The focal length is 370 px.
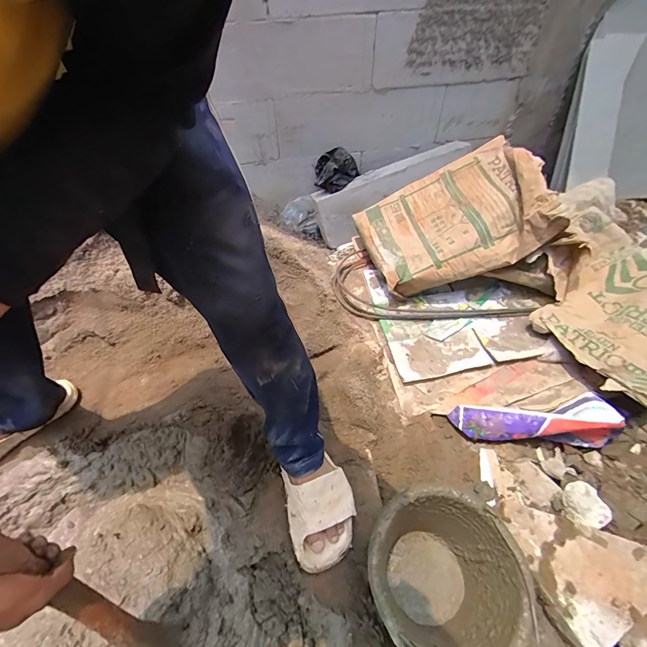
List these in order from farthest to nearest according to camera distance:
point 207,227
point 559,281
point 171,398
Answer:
point 559,281 > point 171,398 > point 207,227

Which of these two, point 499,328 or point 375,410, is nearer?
point 375,410

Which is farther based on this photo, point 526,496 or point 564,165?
point 564,165

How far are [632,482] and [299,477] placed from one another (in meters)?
0.74

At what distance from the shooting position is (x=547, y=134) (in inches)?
58.61

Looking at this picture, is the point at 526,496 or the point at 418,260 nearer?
the point at 526,496

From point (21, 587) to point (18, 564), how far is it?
22 mm

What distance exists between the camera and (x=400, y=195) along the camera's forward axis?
4.067ft

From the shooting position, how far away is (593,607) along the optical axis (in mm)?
640

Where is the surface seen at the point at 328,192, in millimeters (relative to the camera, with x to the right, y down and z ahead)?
(17, -466, 1304)

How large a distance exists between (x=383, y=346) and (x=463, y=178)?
617mm

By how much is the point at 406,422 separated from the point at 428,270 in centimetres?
45.2

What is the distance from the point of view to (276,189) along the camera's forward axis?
4.556ft

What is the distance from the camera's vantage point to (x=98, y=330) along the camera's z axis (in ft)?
3.34

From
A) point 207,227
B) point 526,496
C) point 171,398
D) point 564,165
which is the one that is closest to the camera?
point 207,227

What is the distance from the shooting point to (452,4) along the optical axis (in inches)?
41.87

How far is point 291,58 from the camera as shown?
114.4cm

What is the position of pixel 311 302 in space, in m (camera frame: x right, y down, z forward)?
(-0.036, -0.065, 1.130)

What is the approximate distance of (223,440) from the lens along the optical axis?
2.688 ft

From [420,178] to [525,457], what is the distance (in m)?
0.91

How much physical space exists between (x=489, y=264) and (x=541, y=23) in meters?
0.76

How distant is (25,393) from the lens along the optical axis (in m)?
0.70

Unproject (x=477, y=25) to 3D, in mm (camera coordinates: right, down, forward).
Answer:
(476, -918, 1132)
